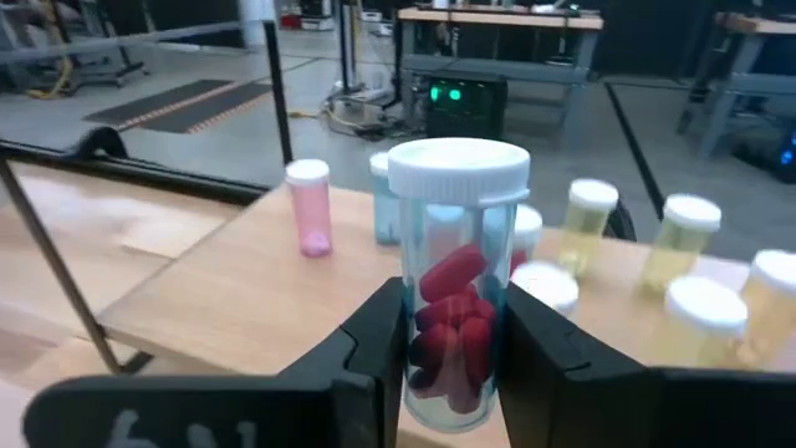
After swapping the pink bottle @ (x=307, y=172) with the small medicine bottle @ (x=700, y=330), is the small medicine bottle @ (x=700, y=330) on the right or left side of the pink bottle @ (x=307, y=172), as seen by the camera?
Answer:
left
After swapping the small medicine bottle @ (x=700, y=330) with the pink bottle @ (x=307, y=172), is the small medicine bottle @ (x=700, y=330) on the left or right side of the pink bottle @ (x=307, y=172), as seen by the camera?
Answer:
left
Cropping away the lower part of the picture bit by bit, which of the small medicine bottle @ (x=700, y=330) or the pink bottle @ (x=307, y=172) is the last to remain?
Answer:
the pink bottle
